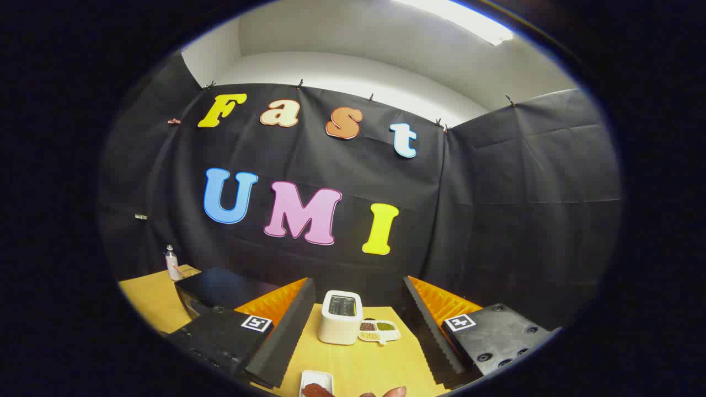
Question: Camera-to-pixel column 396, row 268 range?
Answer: 91.6 cm, roughly.

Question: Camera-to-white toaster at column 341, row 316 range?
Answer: 41.1 cm, roughly.

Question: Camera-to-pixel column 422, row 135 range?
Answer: 102.6 cm, roughly.

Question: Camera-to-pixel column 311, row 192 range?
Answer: 86.1 cm, roughly.

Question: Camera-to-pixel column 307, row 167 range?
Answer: 86.2 cm, roughly.

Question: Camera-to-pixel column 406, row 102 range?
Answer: 118.2 cm, roughly.

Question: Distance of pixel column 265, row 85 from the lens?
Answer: Looks like 82.4 cm.

